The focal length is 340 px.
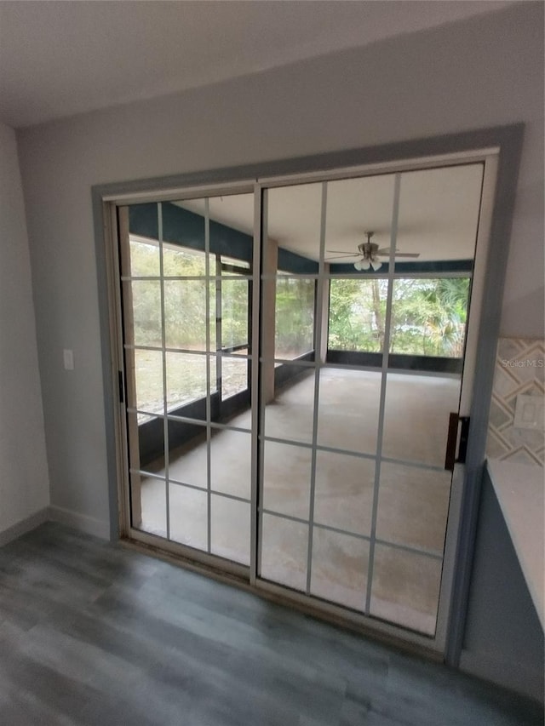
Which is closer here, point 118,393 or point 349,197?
point 349,197

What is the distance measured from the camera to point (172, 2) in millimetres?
1105

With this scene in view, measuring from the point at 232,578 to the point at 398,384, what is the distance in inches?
54.1

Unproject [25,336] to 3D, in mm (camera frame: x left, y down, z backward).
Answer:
(1499, -161, -2072)

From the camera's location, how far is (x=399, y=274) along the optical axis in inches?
54.6

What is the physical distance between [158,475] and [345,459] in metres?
1.29

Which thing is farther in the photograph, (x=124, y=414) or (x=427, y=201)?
(x=124, y=414)

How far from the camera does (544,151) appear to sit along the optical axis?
1097 mm

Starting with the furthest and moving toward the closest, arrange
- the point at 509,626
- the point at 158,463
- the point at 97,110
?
1. the point at 158,463
2. the point at 97,110
3. the point at 509,626

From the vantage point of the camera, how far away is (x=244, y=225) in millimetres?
1629

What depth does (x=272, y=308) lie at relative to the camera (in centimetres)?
163

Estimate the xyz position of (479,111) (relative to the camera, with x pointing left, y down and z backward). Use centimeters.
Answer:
(-70, -85, -115)

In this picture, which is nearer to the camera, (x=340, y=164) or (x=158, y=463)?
(x=340, y=164)

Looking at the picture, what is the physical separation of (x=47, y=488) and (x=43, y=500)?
72mm

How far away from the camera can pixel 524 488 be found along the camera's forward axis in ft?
3.70

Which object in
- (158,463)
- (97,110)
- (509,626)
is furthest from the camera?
(158,463)

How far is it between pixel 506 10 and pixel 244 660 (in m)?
2.53

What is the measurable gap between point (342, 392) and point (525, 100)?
1.28 m

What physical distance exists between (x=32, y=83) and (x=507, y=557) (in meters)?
2.80

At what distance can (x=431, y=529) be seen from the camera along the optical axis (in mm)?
2170

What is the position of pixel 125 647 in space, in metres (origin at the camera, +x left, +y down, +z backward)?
(0.63, 1.23, -1.47)

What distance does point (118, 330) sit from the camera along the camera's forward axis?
6.36 ft

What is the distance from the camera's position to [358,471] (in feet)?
8.04
